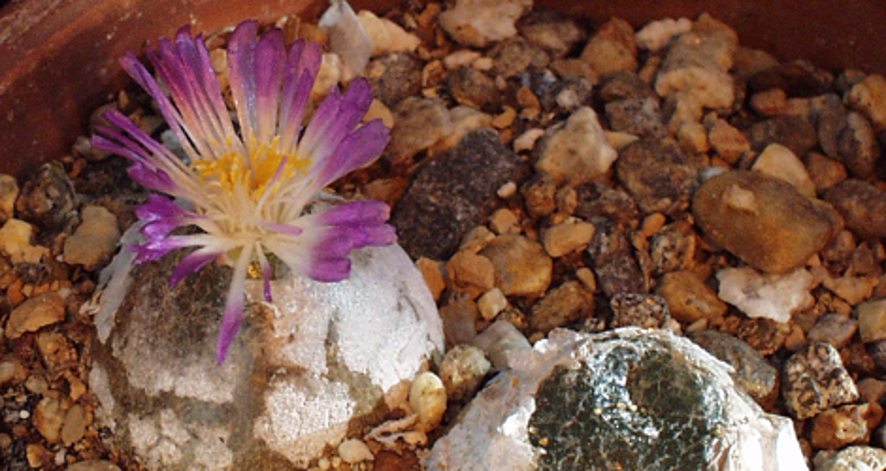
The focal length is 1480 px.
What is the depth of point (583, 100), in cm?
12.7
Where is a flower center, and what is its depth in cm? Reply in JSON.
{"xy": [253, 170], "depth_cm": 9.5}
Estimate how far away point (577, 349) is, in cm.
9.8
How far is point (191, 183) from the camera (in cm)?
9.5
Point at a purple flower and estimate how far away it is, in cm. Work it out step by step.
Pixel: (251, 161)
Endpoints: (157, 48), (345, 277)
Size in the image = √((345 − 157)² + (277 − 48)²) = 296 px
Actual size ≈ 1.9 cm
Distance from the camera = focal length × actual size ÷ size in the image = 1480 × 1.9 ÷ 296 = 9.5 cm
